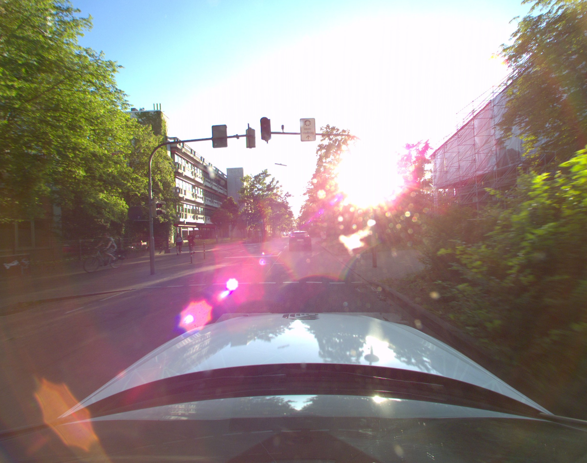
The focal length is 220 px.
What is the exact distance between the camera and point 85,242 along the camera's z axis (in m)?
13.1

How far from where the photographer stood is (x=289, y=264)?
10372 millimetres

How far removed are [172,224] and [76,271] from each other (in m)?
10.2

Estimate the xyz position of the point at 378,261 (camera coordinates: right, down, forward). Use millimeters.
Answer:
(3639, 1418, 9946)

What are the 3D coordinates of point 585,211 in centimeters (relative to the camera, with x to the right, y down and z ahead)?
(258, -17, 197)

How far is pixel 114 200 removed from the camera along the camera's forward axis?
11.8 meters

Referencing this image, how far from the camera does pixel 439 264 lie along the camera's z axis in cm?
458

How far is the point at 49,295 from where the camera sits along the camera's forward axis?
6.00 meters

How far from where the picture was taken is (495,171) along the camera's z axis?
83.3ft

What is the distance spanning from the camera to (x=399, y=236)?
15.4m

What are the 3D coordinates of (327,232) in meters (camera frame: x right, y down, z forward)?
(3.60, 0.22, 26.43)

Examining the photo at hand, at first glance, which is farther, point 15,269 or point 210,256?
point 210,256

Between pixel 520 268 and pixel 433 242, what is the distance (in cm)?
247

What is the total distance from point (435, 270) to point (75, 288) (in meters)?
9.89

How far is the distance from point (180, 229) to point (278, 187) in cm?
1907

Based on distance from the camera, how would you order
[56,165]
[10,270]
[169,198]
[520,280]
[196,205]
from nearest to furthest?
[520,280], [56,165], [10,270], [169,198], [196,205]

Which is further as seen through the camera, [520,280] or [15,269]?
[15,269]

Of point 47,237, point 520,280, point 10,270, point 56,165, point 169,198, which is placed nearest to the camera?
point 520,280

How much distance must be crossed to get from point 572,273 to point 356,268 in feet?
22.3

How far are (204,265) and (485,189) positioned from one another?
1127 cm

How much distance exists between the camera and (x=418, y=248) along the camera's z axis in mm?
4287

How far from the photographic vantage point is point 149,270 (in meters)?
9.73

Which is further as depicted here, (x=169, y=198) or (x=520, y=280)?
(x=169, y=198)
